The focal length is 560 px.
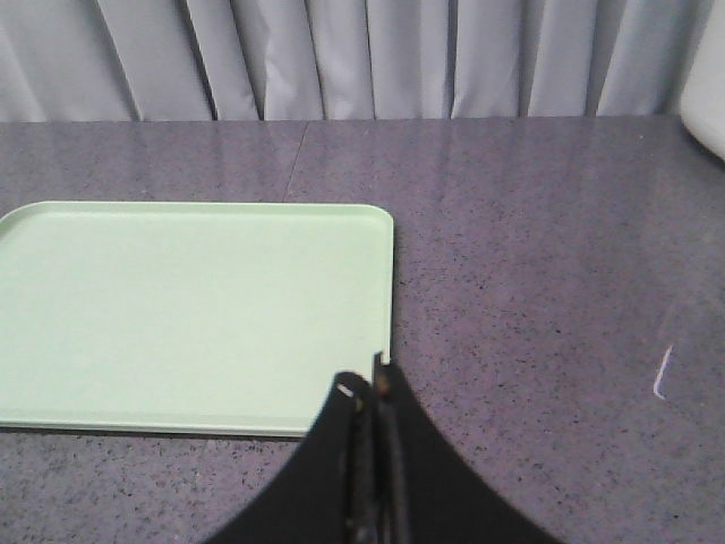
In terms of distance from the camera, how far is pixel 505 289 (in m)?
0.451

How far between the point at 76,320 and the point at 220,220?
160mm

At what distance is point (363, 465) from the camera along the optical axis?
0.082 meters

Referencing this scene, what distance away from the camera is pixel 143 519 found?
0.306 metres

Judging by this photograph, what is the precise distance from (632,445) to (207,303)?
31.1cm

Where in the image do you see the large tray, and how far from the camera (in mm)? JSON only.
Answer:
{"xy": [194, 312], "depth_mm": 433}

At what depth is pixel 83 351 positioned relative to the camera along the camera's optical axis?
0.404 meters

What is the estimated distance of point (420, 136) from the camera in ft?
2.284

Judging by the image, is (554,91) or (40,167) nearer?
(40,167)

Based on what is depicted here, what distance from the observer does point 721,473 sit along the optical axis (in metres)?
0.315

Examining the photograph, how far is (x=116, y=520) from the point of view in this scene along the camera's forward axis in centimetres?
30.6

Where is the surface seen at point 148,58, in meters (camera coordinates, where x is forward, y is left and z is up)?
(0.711, 0.266, 0.253)

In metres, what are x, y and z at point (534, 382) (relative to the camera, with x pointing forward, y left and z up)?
(0.372, -0.116, -0.082)

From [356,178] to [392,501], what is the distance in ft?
1.827

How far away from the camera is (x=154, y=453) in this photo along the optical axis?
33.9 centimetres

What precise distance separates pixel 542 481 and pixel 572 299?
0.546ft

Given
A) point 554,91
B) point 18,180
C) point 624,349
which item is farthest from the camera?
point 554,91
